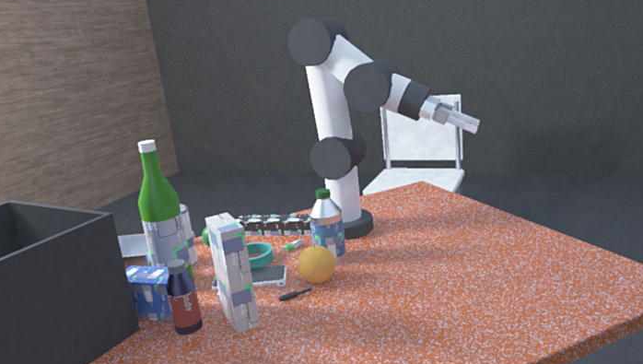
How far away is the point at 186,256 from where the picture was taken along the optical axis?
1.052 m

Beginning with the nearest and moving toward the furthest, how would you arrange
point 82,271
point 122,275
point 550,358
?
1. point 550,358
2. point 82,271
3. point 122,275

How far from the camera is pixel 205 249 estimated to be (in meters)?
1.236

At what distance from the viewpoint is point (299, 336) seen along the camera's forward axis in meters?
0.842

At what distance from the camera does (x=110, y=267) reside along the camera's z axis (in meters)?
0.858

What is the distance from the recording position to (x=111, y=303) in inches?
33.98

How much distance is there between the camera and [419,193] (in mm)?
1445

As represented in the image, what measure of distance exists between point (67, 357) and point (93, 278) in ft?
0.398

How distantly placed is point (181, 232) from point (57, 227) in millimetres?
222

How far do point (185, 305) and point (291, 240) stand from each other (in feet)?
1.292

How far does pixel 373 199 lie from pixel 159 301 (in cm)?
69.5

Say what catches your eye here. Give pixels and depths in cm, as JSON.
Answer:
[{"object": "bottle", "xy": [328, 225], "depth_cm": 105.2}, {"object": "box", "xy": [233, 271], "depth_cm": 84.3}]

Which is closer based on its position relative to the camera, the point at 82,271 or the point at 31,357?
the point at 31,357

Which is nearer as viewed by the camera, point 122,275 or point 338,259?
point 122,275

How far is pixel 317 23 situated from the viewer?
41.99 inches

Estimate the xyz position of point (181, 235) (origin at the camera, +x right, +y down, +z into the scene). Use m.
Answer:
(-0.280, 0.106, 1.035)

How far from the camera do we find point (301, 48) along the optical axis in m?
1.097

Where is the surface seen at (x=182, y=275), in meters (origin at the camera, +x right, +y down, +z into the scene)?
(-0.232, 0.155, 0.868)
